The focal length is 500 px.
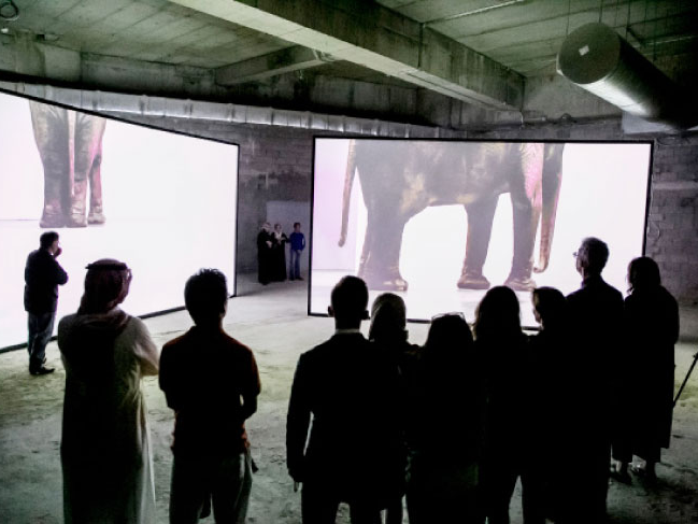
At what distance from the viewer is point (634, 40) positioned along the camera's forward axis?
21.7 feet

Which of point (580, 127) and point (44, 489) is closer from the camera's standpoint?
point (44, 489)

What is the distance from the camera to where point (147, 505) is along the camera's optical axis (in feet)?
6.24

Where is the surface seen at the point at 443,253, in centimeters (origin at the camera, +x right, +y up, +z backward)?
(116, 11, -615)

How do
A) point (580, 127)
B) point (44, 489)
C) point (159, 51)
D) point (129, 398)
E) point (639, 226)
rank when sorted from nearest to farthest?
point (129, 398) < point (44, 489) < point (639, 226) < point (159, 51) < point (580, 127)

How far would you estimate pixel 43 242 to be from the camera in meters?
4.28

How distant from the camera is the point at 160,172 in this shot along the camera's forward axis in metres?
6.40

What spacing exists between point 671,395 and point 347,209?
13.4ft

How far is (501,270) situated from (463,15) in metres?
3.09

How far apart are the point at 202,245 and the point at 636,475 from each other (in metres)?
5.97

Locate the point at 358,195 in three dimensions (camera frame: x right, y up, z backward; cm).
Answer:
(12, 83, -624)

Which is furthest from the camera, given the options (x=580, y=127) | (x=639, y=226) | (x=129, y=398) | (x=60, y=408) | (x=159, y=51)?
(x=580, y=127)

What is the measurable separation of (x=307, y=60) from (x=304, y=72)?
7.95 ft

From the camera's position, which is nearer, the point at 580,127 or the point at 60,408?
the point at 60,408

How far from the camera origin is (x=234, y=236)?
8025 millimetres

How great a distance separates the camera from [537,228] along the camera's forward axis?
5955mm

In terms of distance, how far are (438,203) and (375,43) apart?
6.51ft

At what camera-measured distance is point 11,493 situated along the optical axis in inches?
101

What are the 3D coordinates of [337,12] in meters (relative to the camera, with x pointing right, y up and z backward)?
(-0.12, 2.61, -5.22)

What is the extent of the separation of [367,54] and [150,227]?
3398mm

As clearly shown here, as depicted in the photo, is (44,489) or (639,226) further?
(639,226)

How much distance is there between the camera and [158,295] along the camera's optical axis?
6532mm

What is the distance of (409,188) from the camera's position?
6096mm
